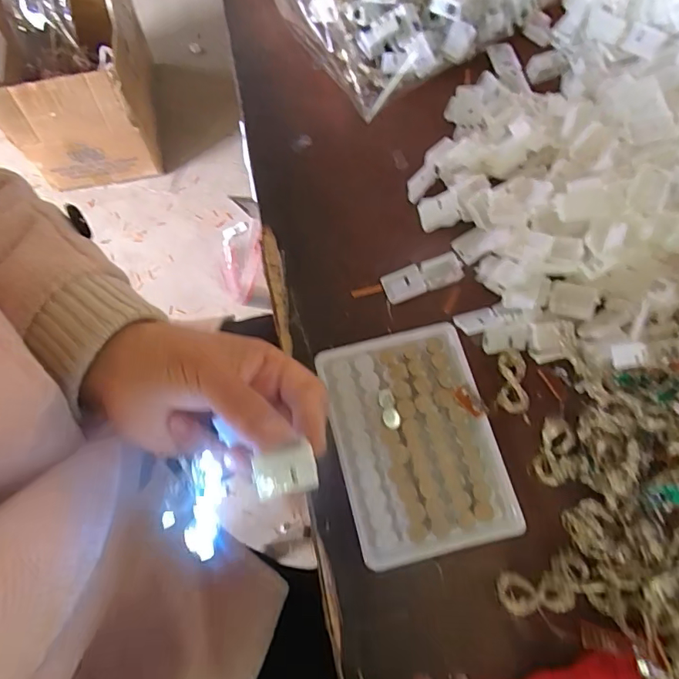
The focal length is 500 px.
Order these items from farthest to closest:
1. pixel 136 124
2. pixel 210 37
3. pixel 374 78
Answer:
pixel 210 37 → pixel 136 124 → pixel 374 78

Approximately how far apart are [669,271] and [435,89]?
0.705 feet

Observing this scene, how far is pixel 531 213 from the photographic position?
339mm

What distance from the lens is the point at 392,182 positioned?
0.390 m

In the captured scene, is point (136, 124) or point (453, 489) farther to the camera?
point (136, 124)

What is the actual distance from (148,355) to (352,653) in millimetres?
207

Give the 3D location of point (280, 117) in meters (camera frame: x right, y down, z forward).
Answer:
(-0.048, -0.183, 0.397)

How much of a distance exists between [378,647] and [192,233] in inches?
40.80

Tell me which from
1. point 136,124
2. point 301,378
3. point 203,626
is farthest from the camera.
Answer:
point 136,124

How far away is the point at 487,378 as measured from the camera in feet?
1.122

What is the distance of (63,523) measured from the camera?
20.3cm

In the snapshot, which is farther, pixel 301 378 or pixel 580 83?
pixel 580 83

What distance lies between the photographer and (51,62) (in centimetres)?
107.2

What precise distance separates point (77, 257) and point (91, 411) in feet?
0.306

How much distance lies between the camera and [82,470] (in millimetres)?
234

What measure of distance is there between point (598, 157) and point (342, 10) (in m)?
0.233

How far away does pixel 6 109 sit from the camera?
911 mm

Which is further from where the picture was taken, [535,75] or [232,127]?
[232,127]

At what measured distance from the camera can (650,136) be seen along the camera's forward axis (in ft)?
1.078

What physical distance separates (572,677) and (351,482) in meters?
0.153

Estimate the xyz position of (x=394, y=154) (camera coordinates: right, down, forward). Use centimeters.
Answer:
(4.4, -14.7, 39.0)

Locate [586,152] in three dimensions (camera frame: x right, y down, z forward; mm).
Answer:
(167, -128, 344)

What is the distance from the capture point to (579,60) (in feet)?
1.323
